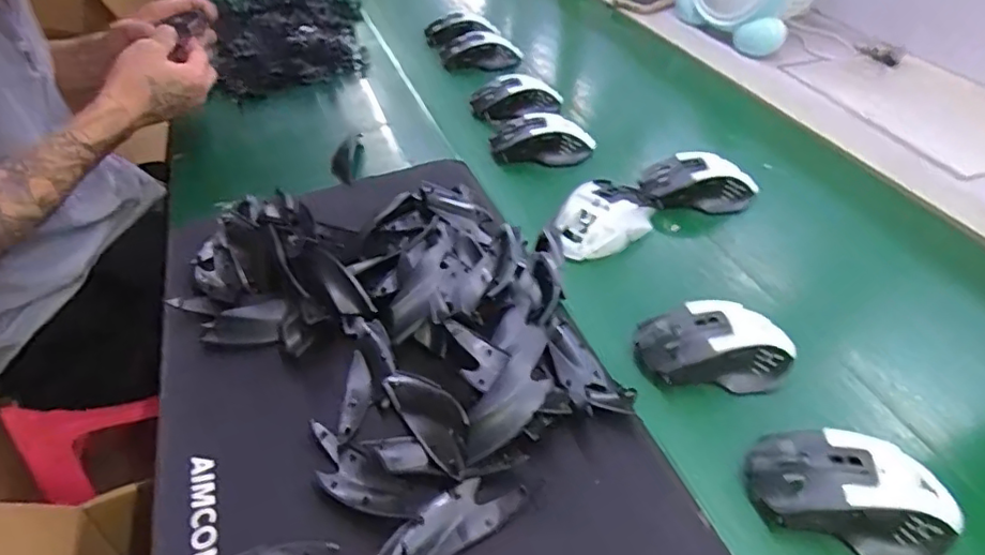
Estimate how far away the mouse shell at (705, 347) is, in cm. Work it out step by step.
Edge pixels: (632, 337), (796, 357)
Physical size: about 12.0 cm
Size in pixels = sqrt((796 - 632)^2 + (357 - 337)^2) = 165 px
Focal length: about 620 px
Distance from the camera = focal length * physical size / size in pixels = 620 * 12.0 / 165 = 45.1 cm
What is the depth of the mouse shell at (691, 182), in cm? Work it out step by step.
Edge pixels: (640, 175), (759, 190)
Physical size: about 12.0 cm
Size in pixels = sqrt((759 - 640)^2 + (190 - 175)^2) = 120 px
Distance from the camera = focal length * physical size / size in pixels = 620 * 12.0 / 120 = 62.0 cm
